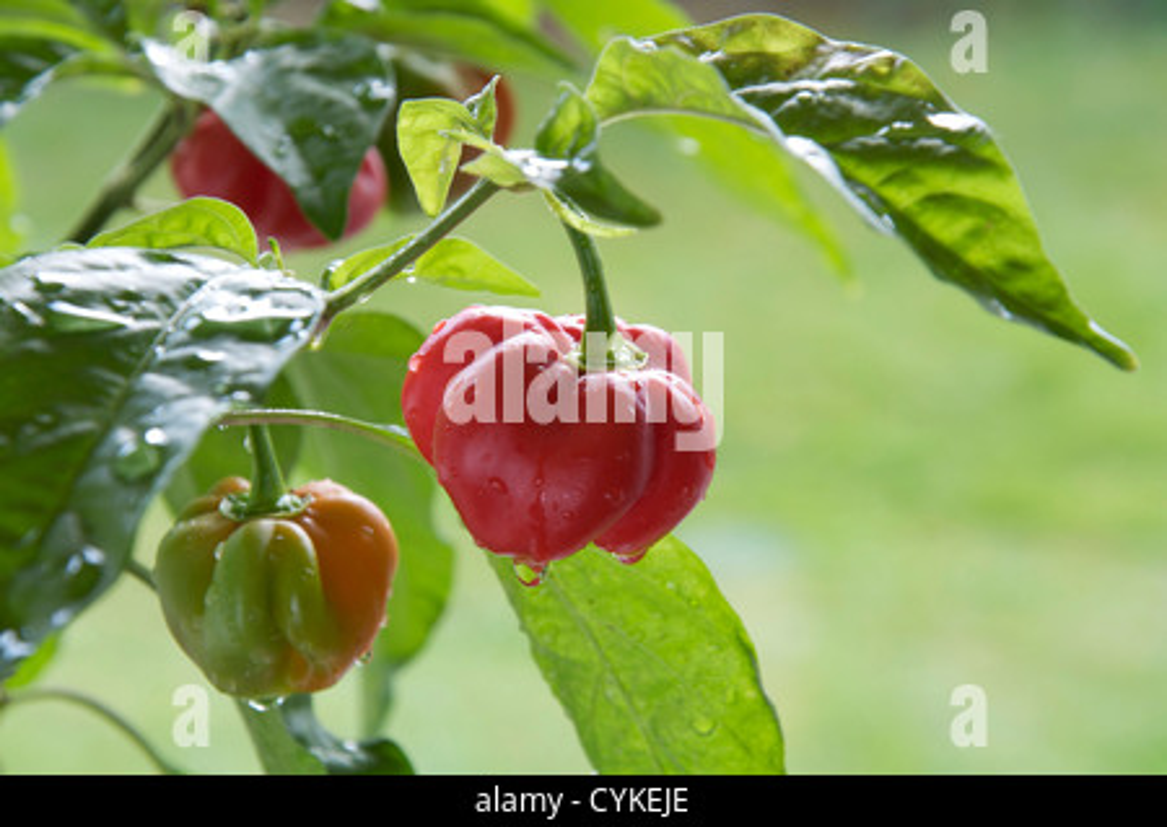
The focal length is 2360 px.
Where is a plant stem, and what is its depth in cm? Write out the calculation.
Position in the image: (325, 421)
Edges: (224, 416), (411, 439)
Size in the image = sqrt((411 - 224)^2 + (439 - 416)^2) = 188 px
Real size ≈ 2.8 cm
Distance from the camera = focal length * real size / size in the image = 2360 * 2.8 / 188 = 35.1 cm
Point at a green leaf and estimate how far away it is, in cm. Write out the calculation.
Position in the image: (862, 151)
Edges: (618, 42), (1131, 353)
Size in the image = sqrt((1131 - 618)^2 + (353 - 42)^2) = 600 px
Real size ≈ 7.8 cm
Distance from the camera = focal length * real size / size in the image = 2360 * 7.8 / 600 = 30.7 cm
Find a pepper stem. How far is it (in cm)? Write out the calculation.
Position in the image: (600, 312)
Edges: (571, 226), (613, 366)
Size in the image = sqrt((613 - 571)^2 + (366 - 226)^2) = 146 px
Real size ≈ 2.0 cm
Distance from the camera = focal length * real size / size in the image = 2360 * 2.0 / 146 = 32.3 cm
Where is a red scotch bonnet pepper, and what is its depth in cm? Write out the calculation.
Position in the image: (558, 434)
Edges: (405, 379), (706, 486)
Size in the image = sqrt((706 - 405)^2 + (486 - 379)^2) = 319 px
Real size ≈ 4.2 cm
Distance from the camera = focal length * real size / size in the image = 2360 * 4.2 / 319 = 31.1 cm
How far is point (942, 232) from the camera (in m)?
0.304
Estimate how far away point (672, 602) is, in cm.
35.4
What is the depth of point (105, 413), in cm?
26.1
